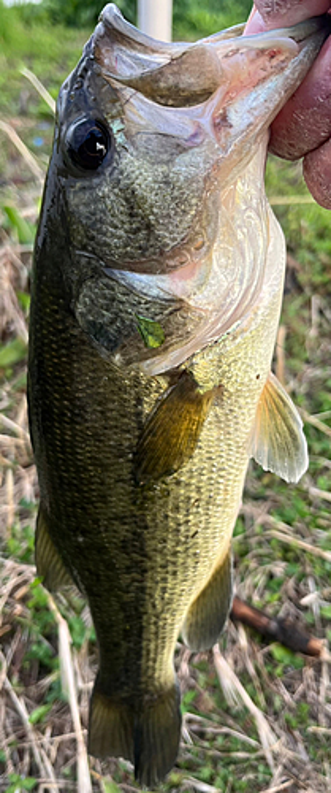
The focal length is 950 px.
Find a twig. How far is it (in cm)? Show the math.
Pixel: (244, 697)
Edge pixels: (213, 649), (273, 771)
Size in the image = √((273 − 213)² + (771 − 649)²) = 136 px
Actual size ≈ 9.9 cm
Distance = focal length × actual size ÷ size in the image = 950 × 9.9 ÷ 136 = 69.2 cm
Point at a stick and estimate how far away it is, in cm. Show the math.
Pixel: (276, 628)
Edge pixels: (232, 608), (322, 652)
Size in the image = √((322 − 232)² + (652 − 608)²) = 100 px
Actual size ≈ 7.5 cm
Distance = focal length × actual size ÷ size in the image = 950 × 7.5 ÷ 100 = 71.2 cm
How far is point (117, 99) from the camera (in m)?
0.415
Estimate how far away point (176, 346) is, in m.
0.441
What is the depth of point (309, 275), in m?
0.905
